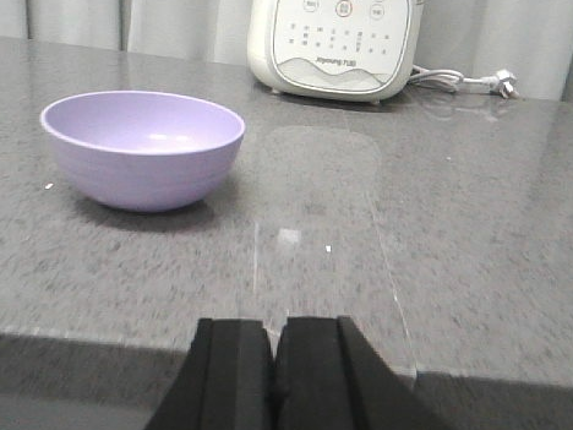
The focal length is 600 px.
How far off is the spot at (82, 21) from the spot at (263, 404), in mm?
About 875 mm.
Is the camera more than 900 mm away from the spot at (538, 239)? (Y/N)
N.
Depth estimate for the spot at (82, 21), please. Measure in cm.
About 85.7 cm.
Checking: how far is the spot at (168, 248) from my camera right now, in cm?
About 37.4 cm.
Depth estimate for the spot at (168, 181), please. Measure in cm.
About 37.1 cm.
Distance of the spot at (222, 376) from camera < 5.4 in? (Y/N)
Y.
